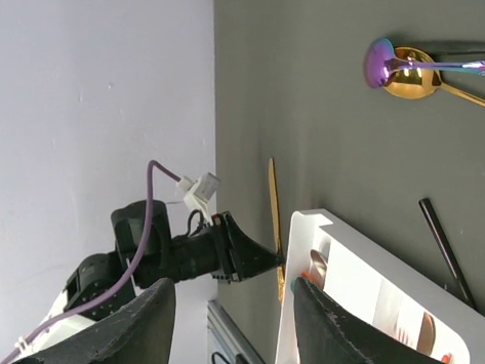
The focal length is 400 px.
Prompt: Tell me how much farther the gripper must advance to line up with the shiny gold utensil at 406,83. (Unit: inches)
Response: 9.0 in

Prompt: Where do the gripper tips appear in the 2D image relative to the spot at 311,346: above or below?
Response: above

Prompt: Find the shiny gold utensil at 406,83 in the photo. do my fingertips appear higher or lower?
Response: lower

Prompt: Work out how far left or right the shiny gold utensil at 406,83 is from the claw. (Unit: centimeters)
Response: right by 14.1 cm

